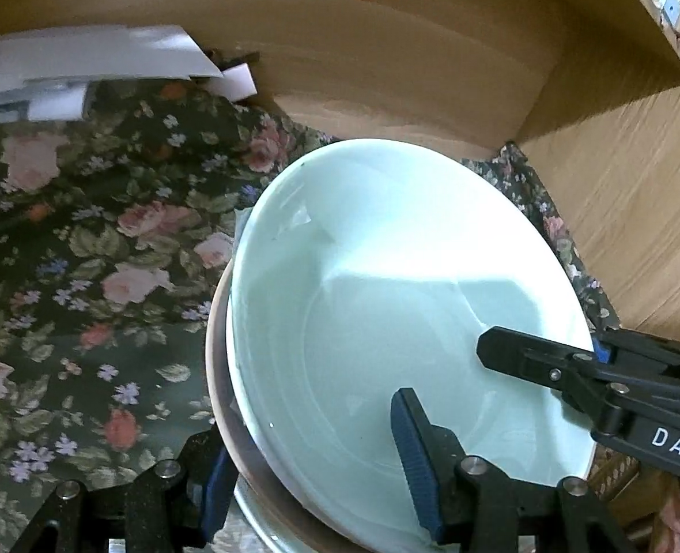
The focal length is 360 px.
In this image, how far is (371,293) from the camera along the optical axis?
5.83 inches

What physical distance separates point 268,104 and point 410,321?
0.347 meters

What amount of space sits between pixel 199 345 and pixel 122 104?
19.6cm

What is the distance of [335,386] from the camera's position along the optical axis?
12.0 centimetres

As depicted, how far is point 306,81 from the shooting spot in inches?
14.82

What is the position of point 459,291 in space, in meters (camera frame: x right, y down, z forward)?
(0.057, 0.006, 0.164)

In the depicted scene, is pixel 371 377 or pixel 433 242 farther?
pixel 433 242

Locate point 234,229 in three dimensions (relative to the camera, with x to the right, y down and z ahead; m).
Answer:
(-0.084, -0.039, 0.272)

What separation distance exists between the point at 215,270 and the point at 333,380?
15.6 cm

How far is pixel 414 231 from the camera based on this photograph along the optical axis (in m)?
0.155

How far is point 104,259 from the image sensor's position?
21.8cm

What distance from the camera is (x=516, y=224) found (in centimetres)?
14.7

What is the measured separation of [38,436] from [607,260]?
0.581 m

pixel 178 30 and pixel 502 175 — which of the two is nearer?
pixel 178 30

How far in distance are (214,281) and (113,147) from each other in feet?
0.475

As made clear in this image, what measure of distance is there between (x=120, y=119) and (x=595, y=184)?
0.542 m

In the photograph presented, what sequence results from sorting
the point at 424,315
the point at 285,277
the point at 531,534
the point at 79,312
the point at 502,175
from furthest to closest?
the point at 502,175 > the point at 79,312 > the point at 424,315 > the point at 285,277 > the point at 531,534

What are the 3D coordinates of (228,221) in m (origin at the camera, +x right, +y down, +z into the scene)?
(-0.091, -0.046, 0.277)

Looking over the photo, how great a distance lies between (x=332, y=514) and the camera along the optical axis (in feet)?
0.215

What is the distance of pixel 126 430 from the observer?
0.147 meters

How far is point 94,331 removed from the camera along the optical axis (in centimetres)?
17.8

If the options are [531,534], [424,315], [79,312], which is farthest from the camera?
[79,312]

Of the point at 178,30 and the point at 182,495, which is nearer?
the point at 182,495
